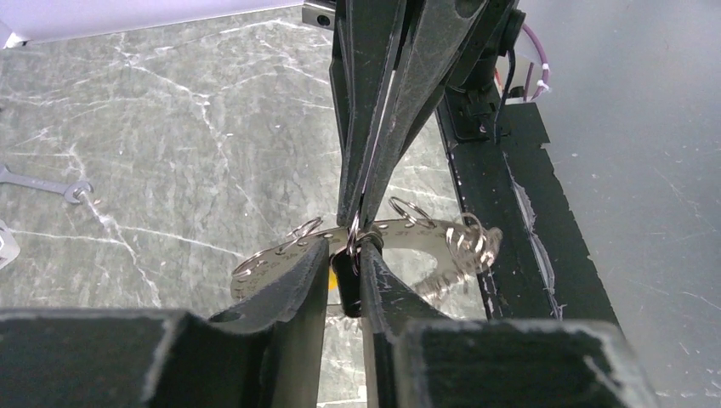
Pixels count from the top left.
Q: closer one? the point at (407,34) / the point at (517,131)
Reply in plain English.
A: Going with the point at (407,34).
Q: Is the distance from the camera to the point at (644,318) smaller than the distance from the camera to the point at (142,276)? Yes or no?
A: yes
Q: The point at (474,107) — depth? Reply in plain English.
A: Depth: 47 cm.
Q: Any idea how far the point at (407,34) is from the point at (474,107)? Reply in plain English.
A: Approximately 39 cm.
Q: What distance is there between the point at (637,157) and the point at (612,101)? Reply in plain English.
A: About 9 cm apart.
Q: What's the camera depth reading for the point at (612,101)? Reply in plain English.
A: Around 47 cm.
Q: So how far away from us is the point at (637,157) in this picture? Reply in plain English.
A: The camera is 43 cm from the point at (637,157).
